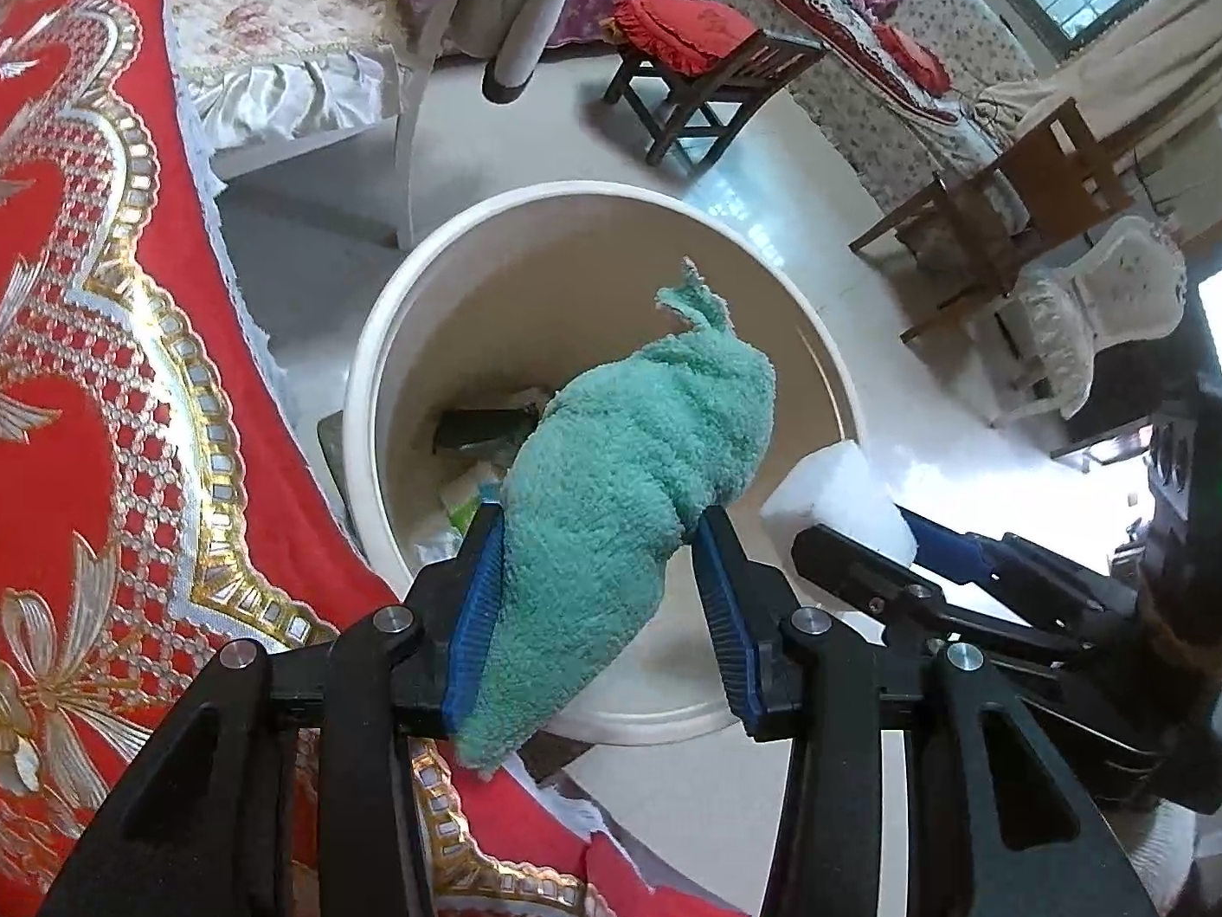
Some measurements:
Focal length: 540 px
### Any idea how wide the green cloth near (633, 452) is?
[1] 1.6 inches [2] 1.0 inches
[1]

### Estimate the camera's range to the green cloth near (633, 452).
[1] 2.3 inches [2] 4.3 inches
[2]

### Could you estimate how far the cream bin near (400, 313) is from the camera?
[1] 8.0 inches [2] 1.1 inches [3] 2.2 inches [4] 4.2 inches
[1]

